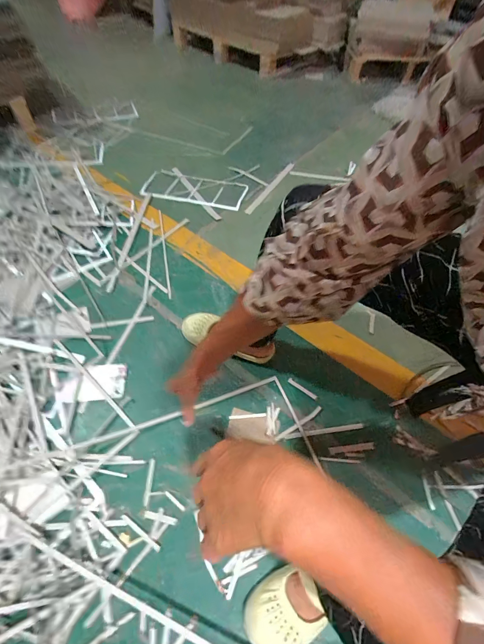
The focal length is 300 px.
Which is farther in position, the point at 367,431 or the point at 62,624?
the point at 367,431

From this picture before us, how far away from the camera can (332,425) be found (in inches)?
27.49

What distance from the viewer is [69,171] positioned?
3.902 feet

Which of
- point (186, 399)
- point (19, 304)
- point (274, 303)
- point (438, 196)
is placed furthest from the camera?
point (19, 304)

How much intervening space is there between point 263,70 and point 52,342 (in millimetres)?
1942

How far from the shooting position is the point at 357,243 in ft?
0.86

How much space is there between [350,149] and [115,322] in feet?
4.29

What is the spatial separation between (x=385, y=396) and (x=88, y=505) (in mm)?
697

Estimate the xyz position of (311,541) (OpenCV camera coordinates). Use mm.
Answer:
(38, 119, 162)

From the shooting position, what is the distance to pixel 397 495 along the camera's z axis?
62.4 centimetres

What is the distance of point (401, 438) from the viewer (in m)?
0.69

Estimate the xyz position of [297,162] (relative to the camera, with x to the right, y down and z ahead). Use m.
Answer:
(0.237, -0.684, 1.280)

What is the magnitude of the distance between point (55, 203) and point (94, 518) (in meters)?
1.02

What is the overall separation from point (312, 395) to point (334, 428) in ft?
0.28

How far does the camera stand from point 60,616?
50.1cm

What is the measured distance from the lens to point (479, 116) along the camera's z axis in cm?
17.6

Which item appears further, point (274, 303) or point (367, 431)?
point (367, 431)

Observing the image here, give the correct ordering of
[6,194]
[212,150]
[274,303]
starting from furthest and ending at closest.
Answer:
1. [212,150]
2. [6,194]
3. [274,303]

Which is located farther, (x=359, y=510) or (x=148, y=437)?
(x=148, y=437)

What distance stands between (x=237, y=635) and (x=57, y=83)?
215.1 cm

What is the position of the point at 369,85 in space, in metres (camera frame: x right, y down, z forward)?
(0.796, -1.480, 1.867)

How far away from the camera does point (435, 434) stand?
2.225 ft

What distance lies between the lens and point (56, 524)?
1.864 ft
